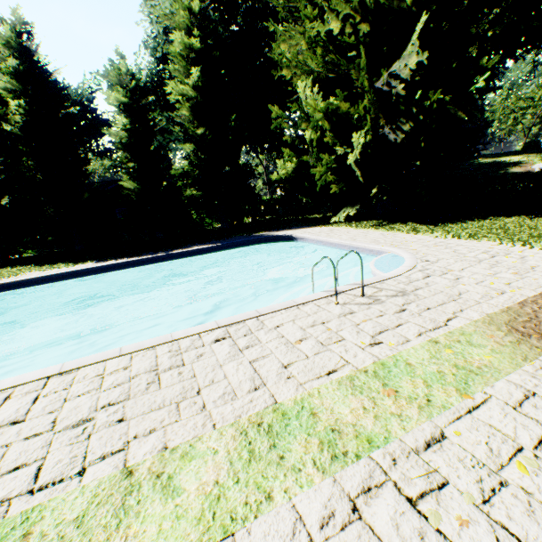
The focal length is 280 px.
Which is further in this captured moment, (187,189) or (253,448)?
(187,189)

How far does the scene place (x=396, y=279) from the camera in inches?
268

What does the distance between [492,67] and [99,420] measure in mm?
19790

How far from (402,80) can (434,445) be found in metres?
16.3

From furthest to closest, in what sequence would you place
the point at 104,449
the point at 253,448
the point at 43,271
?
the point at 43,271 > the point at 104,449 > the point at 253,448

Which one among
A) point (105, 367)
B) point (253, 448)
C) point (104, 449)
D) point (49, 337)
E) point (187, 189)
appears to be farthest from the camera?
point (187, 189)

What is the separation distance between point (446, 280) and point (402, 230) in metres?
6.93

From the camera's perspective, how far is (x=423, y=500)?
210cm

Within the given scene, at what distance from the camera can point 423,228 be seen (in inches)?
484

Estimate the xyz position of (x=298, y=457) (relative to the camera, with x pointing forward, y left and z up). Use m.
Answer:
(2.55, -0.25, -1.67)

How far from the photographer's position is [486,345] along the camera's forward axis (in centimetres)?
384

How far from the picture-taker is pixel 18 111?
16.0 meters

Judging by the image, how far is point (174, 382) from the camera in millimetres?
3849

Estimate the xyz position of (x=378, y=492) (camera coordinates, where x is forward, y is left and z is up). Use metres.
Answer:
(2.19, -0.82, -1.69)

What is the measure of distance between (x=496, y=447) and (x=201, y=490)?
251 centimetres

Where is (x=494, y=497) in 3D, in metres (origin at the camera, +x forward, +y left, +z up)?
(2.06, -1.61, -1.63)

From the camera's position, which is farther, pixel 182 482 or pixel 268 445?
pixel 268 445

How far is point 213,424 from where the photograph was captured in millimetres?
3038

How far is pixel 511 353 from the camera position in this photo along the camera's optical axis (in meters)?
3.61

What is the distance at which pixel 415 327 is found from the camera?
14.7 feet

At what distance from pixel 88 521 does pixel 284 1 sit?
25.2 metres

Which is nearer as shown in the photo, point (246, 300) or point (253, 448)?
point (253, 448)

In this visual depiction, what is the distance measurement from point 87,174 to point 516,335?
22.6 meters
